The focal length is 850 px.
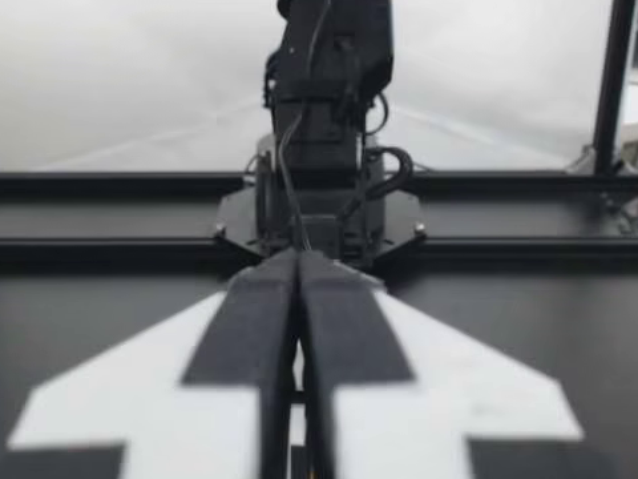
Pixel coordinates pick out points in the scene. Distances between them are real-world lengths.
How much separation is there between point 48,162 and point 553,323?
60.7 centimetres

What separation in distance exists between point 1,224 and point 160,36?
0.27m

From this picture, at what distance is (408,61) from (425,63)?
0.02 metres

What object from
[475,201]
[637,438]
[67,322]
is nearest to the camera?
[637,438]

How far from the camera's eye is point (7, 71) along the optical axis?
3.038ft

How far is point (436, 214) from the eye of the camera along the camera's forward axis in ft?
2.85

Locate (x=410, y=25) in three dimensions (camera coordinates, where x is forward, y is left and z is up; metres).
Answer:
(0.934, -0.100, 0.235)

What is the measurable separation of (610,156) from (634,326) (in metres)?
0.30

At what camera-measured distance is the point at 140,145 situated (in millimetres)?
998

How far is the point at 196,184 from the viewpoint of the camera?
92.1 centimetres

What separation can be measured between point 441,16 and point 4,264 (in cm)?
52.0

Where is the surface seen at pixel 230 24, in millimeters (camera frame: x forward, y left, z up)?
(952, 99, 242)

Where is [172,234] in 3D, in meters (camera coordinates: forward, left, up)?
(0.830, 0.144, 0.005)

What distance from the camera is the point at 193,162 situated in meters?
1.02

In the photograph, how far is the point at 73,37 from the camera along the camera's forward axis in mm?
927

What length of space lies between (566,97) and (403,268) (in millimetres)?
315

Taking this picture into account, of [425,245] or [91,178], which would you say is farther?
[91,178]

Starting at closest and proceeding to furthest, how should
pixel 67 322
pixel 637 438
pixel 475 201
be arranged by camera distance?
pixel 637 438 < pixel 67 322 < pixel 475 201

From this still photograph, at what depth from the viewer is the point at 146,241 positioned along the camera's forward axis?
786 millimetres

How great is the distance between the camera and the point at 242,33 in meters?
0.96

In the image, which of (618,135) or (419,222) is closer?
(419,222)

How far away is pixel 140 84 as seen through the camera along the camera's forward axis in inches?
38.01

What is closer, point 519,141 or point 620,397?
point 620,397
